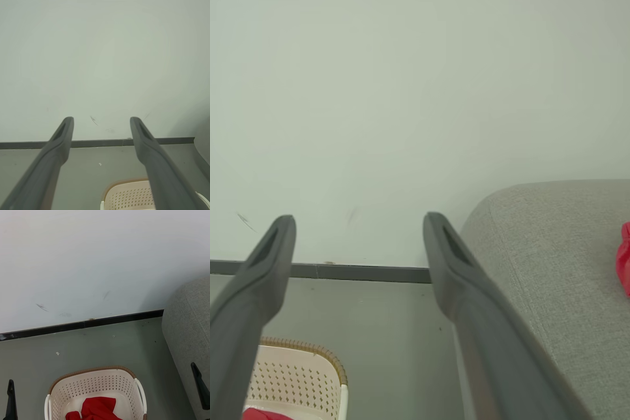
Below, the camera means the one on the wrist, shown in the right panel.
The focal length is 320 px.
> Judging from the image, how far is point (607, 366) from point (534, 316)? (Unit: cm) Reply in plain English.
My estimate is 6.8 centimeters.
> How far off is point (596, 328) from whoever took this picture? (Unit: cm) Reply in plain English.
About 27.2 centimeters from the camera.
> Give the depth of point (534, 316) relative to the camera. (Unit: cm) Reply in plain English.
It's about 30.1 centimeters away.
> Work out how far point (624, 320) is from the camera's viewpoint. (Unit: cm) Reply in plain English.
Depth: 27.0 centimeters.
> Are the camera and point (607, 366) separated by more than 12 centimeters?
Yes
